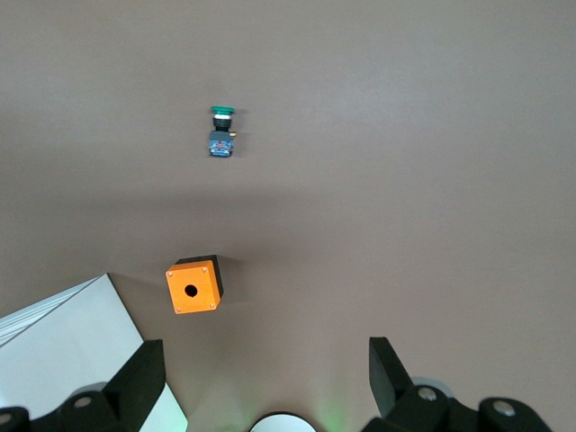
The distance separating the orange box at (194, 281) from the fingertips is 442 millimetres.
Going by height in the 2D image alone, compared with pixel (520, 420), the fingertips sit higher.
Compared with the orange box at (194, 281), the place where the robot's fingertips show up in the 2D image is lower.
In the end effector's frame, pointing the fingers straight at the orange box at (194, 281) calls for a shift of 144 millimetres left and 94 millimetres down.
